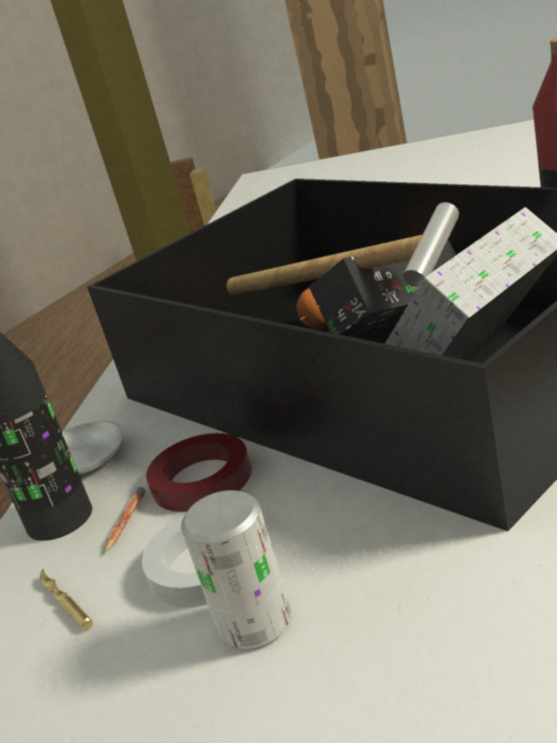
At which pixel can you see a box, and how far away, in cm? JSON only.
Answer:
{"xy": [476, 289], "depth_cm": 93.1}

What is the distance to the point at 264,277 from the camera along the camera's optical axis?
1.144 m

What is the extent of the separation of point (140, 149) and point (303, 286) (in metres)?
1.172

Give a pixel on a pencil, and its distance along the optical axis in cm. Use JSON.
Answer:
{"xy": [125, 518], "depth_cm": 94.0}

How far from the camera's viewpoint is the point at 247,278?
45.99 inches

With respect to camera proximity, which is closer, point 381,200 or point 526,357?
point 526,357

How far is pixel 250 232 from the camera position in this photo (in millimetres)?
1306

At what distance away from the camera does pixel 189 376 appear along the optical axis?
1.062 metres

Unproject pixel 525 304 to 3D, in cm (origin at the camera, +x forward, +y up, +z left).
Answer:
(115.7, 8.8, -32.5)

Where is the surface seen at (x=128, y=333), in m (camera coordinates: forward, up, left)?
(1.117, 0.048, 0.190)

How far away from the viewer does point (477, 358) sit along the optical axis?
107.5cm

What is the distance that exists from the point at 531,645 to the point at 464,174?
1.231 meters

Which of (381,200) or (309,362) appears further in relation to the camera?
(381,200)

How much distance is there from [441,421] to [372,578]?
0.152m

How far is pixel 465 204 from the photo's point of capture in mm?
1146

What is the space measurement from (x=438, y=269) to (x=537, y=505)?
0.270 metres

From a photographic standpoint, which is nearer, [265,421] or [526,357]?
[526,357]

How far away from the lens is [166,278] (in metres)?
1.213

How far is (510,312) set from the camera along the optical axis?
1109 mm
